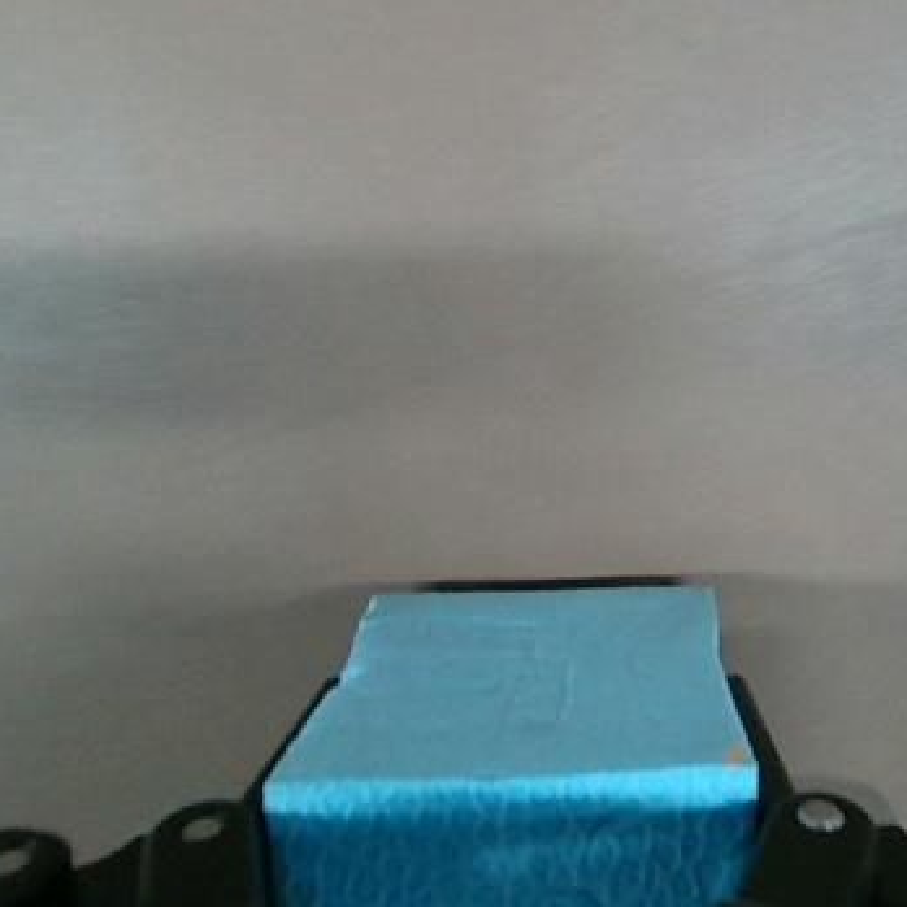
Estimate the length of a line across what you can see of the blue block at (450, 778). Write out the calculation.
Real span ≈ 5.6 cm
Endpoints: (268, 778), (757, 778)
Span in the image = 757 − 268 = 489 px
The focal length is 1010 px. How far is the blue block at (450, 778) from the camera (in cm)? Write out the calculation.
Depth = focal length × real span / span in the image = 1010 × 5.6 / 489 = 11.6 cm
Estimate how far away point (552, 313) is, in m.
0.178
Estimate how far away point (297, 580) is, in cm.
18.0
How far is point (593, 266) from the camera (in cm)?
17.8
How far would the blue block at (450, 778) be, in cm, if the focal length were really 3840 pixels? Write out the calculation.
Depth = focal length × real span / span in the image = 3840 × 5.6 / 489 = 44.0 cm
